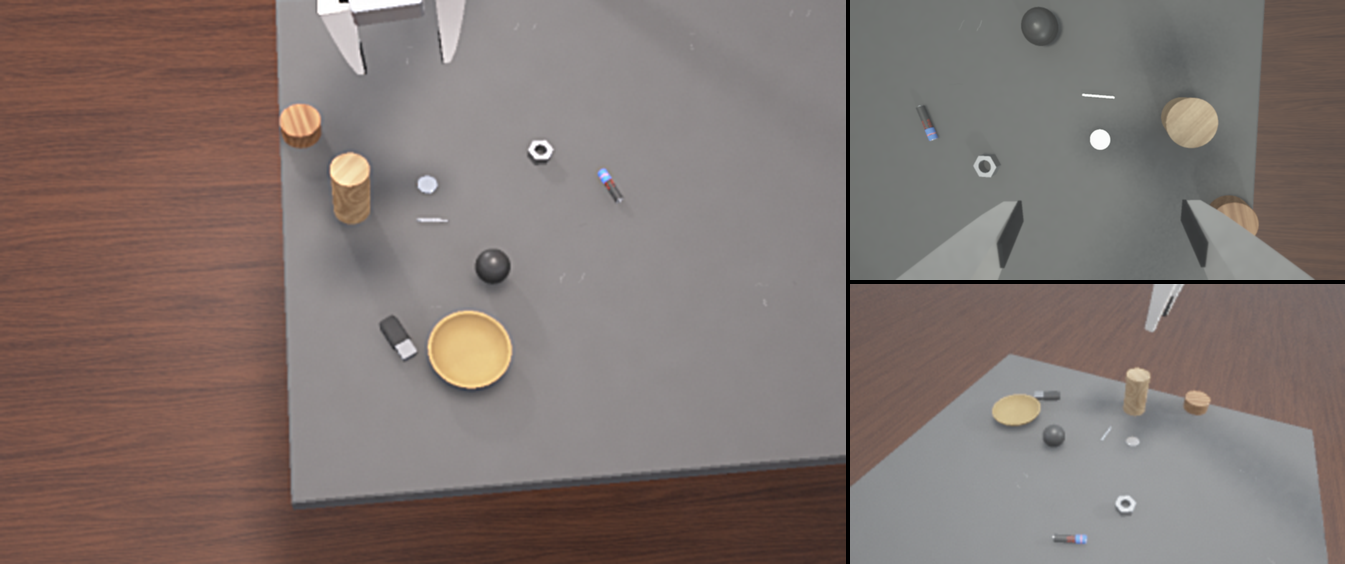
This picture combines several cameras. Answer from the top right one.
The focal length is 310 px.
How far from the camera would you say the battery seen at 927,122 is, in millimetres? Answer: 381 mm
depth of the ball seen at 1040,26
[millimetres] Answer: 314 mm
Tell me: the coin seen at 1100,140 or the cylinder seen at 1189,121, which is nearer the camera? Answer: The cylinder
